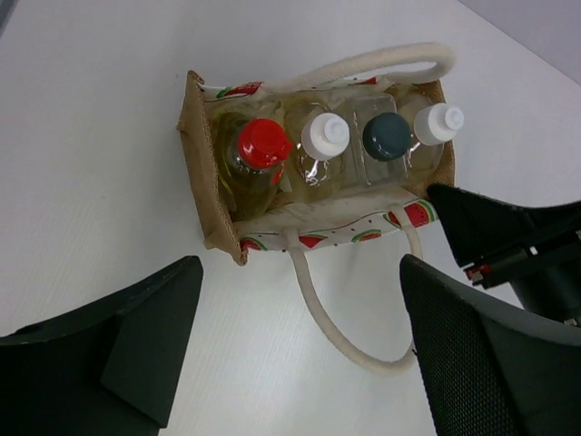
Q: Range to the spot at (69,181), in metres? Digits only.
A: 0.35
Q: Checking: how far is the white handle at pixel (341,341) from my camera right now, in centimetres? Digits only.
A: 24
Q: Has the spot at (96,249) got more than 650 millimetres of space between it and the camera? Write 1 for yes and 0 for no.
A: 0
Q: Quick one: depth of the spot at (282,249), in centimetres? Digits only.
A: 27
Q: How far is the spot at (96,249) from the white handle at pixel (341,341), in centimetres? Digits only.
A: 27
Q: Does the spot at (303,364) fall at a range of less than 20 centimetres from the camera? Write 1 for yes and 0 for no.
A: 0
